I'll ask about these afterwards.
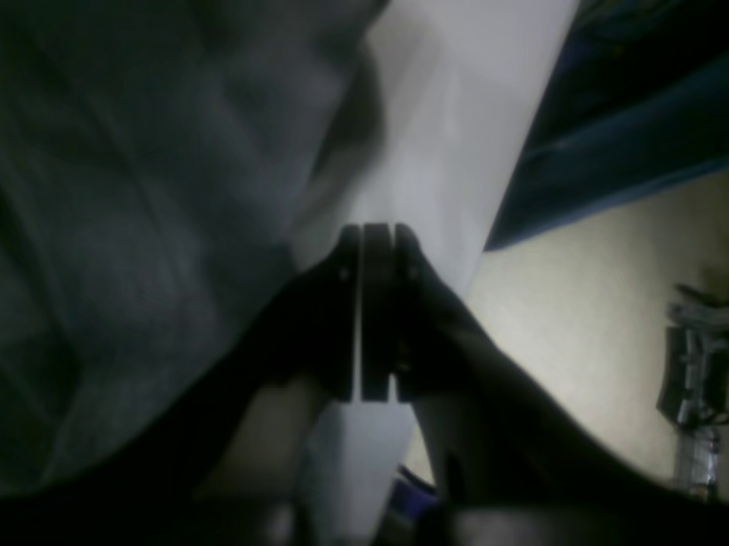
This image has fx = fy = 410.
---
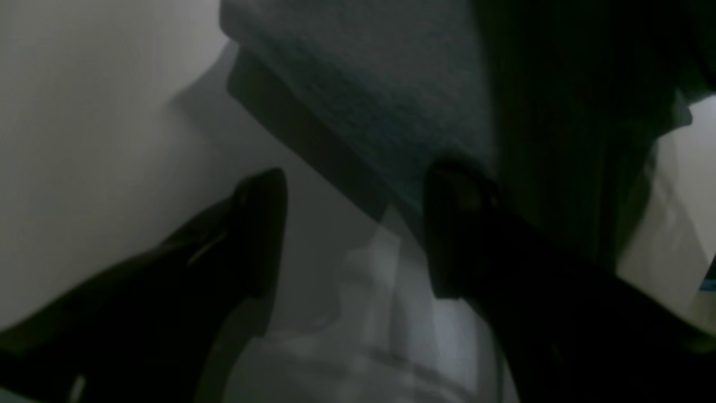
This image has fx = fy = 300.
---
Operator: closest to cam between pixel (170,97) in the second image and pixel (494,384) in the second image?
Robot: pixel (170,97) in the second image
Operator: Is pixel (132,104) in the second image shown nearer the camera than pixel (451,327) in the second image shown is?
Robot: yes
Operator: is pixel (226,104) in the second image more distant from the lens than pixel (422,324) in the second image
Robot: no
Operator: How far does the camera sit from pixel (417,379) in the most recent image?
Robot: around 126 millimeters
